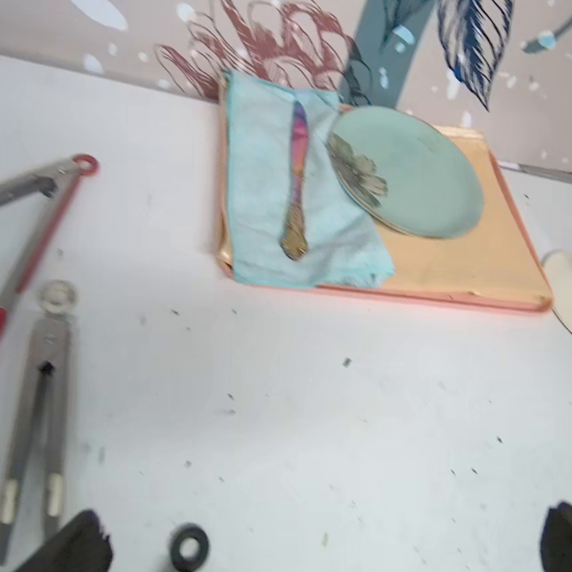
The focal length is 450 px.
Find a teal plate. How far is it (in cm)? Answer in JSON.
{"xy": [405, 173], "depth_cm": 53.6}
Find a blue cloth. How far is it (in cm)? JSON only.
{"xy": [347, 258], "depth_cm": 40.0}
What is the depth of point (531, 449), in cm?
40.3
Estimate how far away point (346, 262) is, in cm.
39.8
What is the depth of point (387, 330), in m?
0.420
